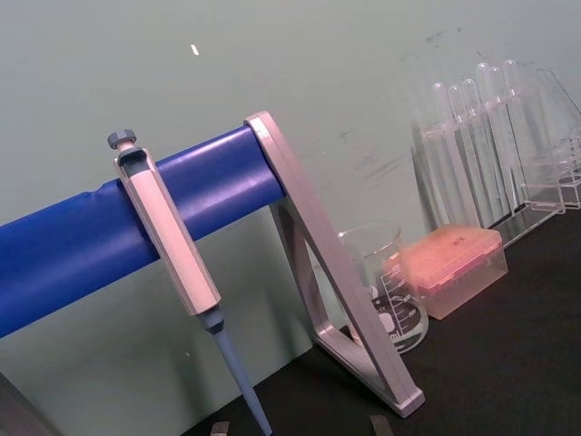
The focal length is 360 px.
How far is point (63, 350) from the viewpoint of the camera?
37.6 cm

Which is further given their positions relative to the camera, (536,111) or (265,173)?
(536,111)

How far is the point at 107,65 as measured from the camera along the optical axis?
0.382m

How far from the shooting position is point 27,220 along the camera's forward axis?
0.243 meters

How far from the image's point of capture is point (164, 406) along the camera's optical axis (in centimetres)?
41.2

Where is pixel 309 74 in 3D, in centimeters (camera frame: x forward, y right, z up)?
(45.2, 2.2, 17.5)

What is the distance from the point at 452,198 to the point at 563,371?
10.87 inches

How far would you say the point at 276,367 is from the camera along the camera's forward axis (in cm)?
45.1

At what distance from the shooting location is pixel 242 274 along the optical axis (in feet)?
1.417

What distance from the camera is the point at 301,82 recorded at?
0.449 meters

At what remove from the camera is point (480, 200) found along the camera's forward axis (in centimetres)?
51.9

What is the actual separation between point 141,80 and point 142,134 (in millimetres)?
60

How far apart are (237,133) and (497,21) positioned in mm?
502

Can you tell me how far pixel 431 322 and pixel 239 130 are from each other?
29.1cm

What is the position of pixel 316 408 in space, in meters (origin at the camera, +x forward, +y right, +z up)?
(0.353, 0.024, -0.194)

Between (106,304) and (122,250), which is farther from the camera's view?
(106,304)

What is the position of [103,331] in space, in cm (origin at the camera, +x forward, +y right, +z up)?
(38.8, -20.5, -12.9)

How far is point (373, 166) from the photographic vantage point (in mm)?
482

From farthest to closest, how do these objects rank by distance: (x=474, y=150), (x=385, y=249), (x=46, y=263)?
(x=474, y=150) → (x=385, y=249) → (x=46, y=263)

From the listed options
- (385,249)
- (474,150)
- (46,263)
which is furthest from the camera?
(474,150)

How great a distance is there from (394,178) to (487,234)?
0.138 metres

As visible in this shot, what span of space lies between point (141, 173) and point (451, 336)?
1.082ft

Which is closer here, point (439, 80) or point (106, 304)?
point (106, 304)
